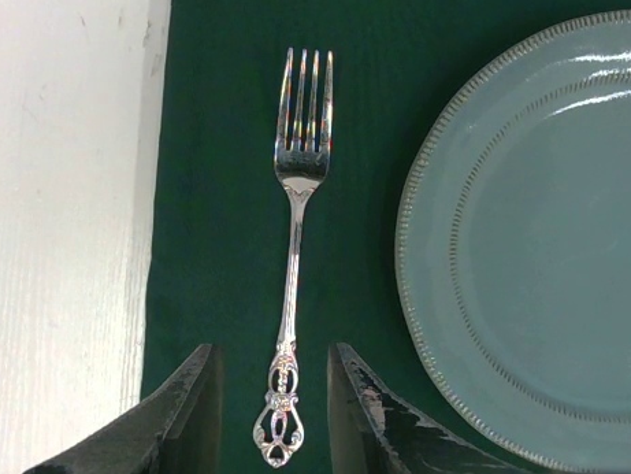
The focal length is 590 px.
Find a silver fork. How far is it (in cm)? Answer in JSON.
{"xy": [303, 152], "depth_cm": 29.1}
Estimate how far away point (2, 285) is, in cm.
30.5
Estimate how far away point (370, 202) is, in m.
0.295
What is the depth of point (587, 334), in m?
0.292
